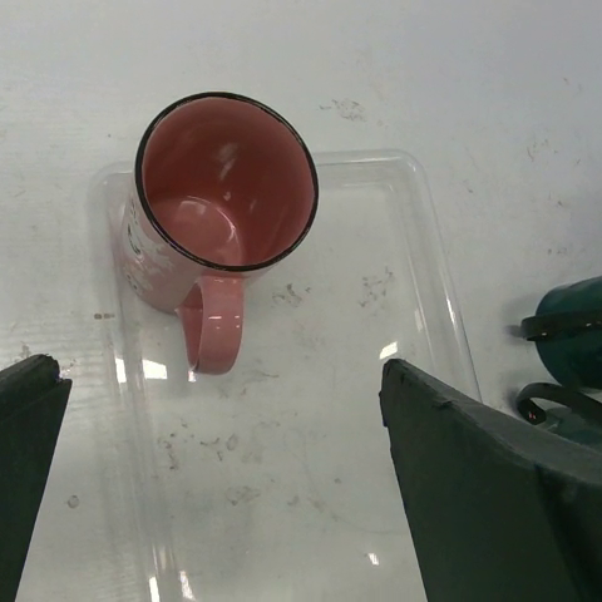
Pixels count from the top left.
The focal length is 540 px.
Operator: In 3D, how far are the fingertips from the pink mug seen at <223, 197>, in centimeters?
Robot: approx. 21.4cm
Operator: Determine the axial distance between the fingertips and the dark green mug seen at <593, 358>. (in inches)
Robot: approx. 5.3in
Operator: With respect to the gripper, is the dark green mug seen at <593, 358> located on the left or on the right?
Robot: right
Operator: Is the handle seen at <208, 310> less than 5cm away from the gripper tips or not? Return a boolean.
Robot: false
